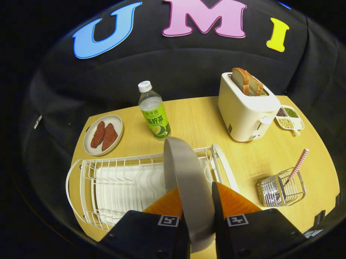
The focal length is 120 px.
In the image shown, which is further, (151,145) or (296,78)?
(296,78)

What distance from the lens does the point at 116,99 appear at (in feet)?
1.82

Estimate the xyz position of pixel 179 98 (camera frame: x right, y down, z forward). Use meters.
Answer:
(0.028, -0.175, 0.589)

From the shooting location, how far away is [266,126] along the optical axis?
0.28 metres

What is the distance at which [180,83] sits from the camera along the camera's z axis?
0.53 m

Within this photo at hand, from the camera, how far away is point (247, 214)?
0.05 metres

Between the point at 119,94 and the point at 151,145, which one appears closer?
the point at 151,145

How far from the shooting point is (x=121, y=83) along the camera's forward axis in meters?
0.49

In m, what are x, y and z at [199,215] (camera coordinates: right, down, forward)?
(0.015, 0.074, 0.070)

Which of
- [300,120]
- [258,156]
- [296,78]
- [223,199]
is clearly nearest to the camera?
[223,199]

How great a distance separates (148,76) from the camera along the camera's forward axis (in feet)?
1.58

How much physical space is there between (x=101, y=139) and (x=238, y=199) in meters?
0.47

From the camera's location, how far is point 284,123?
339mm

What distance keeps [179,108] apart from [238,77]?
272 mm

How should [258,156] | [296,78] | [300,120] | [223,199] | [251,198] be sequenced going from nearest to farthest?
[223,199], [251,198], [258,156], [300,120], [296,78]

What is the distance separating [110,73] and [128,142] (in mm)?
349

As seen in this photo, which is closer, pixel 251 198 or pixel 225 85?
pixel 251 198

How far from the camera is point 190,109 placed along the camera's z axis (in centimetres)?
47.8

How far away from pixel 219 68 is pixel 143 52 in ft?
1.10

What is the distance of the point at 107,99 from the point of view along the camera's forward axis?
54.6 cm

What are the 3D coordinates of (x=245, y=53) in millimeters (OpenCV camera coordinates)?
(295, -415, 394)

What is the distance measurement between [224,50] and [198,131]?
413 mm

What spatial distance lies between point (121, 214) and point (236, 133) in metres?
0.43
